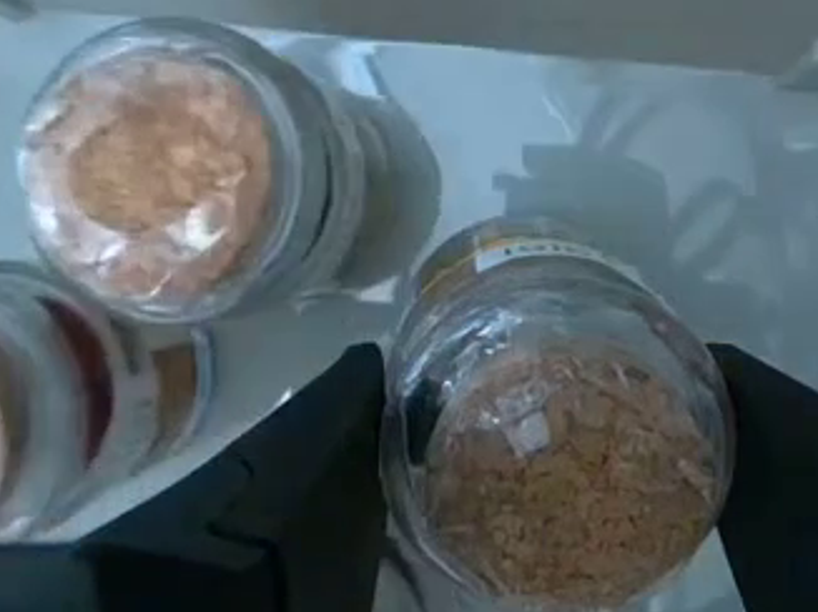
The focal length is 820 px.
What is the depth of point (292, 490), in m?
0.066
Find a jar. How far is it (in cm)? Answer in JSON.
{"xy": [558, 432], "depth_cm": 7.9}
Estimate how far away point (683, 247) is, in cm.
14.8
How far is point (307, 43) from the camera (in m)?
0.153
